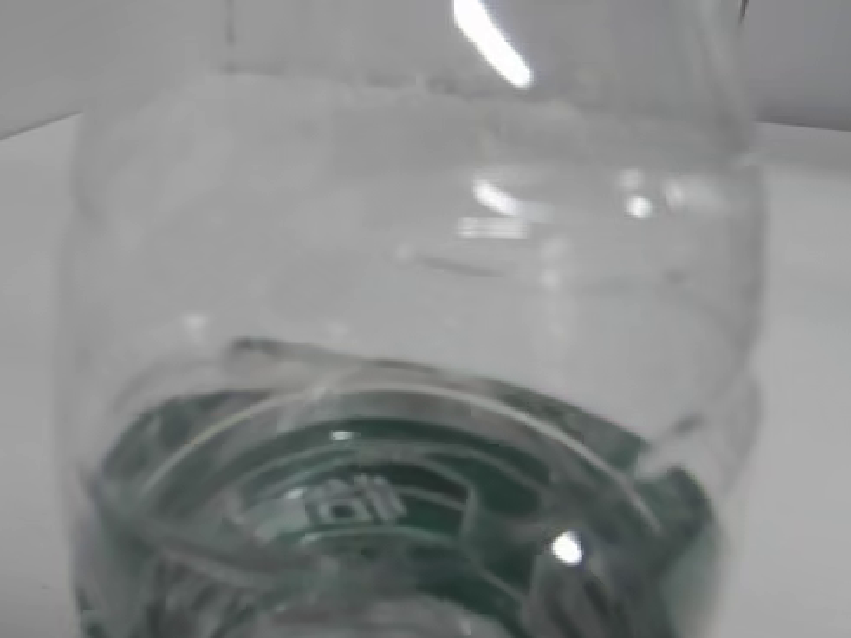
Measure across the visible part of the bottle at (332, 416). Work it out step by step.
Physical span: about 21.0 cm
Edge pixels: (59, 416), (756, 416)
Apparent span = 756 - 59 = 697 px
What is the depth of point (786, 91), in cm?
57.3
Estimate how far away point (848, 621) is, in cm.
18.9
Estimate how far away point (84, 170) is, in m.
0.429
